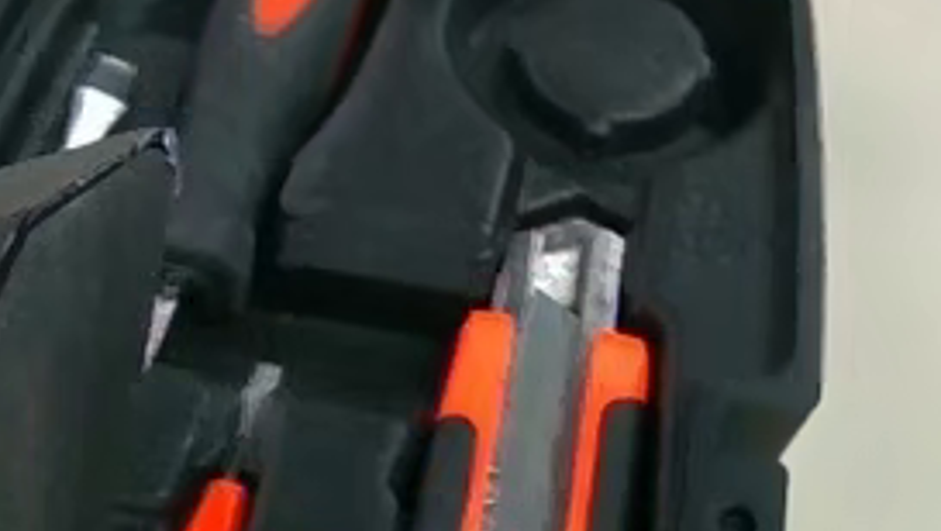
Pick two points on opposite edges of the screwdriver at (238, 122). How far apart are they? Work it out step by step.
Physical span ≈ 2.1 cm
Edges: (183, 102), (299, 145)
Span in the image = √((299 − 183)² + (145 − 102)²) = 124 px
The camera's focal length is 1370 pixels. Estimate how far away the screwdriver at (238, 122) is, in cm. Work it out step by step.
Distance from the camera = focal length × physical span ÷ span in the image = 1370 × 2.1 ÷ 124 = 23.2 cm
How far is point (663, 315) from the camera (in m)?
0.20
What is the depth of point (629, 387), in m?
0.20
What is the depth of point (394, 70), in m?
0.23
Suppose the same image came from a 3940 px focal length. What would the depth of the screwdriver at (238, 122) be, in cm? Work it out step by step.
Distance from the camera = focal length × physical span ÷ span in the image = 3940 × 2.1 ÷ 124 = 66.7 cm
